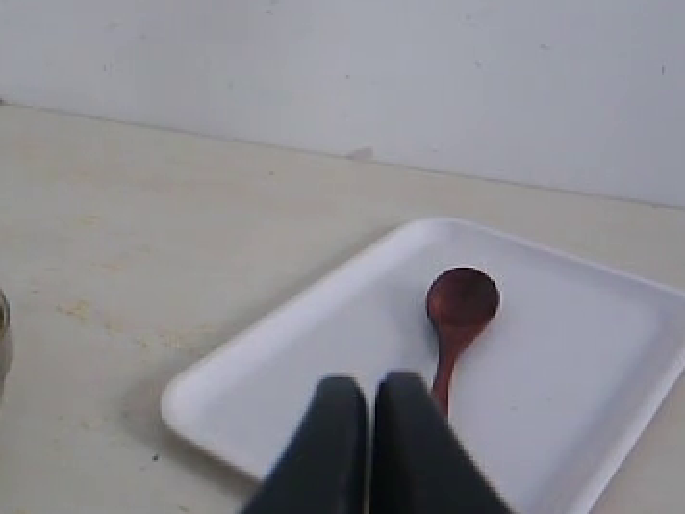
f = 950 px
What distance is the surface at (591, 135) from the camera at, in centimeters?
65.3 centimeters
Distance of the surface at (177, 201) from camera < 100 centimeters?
yep
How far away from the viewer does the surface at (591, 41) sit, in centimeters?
61.7 centimeters
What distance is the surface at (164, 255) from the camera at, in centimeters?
59.6 centimeters
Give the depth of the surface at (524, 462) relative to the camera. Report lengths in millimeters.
434 millimeters
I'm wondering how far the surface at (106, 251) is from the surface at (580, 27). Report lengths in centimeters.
33.8 centimeters
